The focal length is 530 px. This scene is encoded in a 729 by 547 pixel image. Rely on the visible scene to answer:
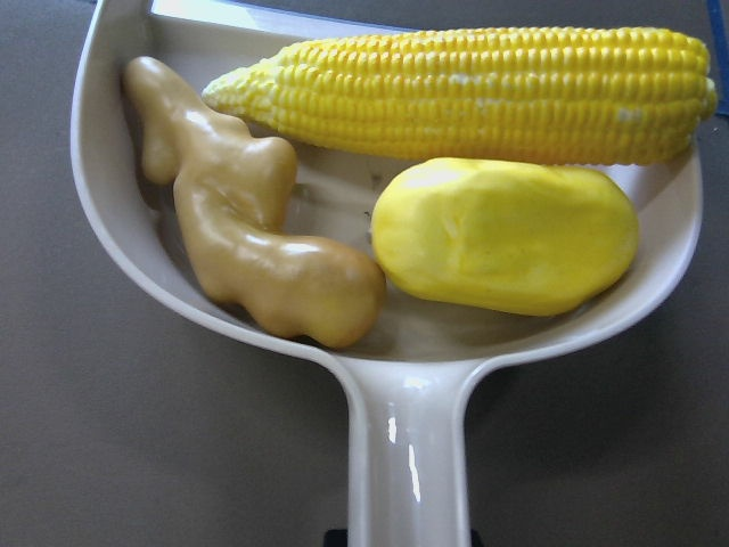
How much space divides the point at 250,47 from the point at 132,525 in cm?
19.0

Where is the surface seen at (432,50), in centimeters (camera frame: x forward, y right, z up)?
(18.3, 2.3, 7.8)

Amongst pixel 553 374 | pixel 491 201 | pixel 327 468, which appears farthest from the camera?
pixel 553 374

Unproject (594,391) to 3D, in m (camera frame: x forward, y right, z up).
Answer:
(0.230, 0.099, -0.050)

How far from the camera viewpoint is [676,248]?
0.603ft

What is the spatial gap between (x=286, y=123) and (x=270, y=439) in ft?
0.389

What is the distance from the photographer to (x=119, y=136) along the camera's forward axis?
0.192m

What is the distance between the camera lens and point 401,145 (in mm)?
194

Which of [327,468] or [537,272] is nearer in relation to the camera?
[537,272]

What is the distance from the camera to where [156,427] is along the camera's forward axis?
0.621 ft

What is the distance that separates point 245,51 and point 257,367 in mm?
133

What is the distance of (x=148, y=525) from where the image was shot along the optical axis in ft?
0.594

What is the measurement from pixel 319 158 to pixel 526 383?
0.128m

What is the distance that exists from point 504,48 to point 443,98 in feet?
0.084

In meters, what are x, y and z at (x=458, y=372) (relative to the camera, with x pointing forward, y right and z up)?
(0.144, 0.025, -0.026)

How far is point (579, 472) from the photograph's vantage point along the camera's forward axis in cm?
21.9

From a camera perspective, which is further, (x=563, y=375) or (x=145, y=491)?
(x=563, y=375)

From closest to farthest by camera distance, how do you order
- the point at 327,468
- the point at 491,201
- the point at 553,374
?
the point at 491,201, the point at 327,468, the point at 553,374

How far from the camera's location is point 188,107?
0.632 feet

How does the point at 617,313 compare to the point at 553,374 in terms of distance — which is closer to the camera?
the point at 617,313

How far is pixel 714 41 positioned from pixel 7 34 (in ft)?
1.175

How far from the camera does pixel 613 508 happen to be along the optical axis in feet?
0.716

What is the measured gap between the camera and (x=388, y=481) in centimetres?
13.0
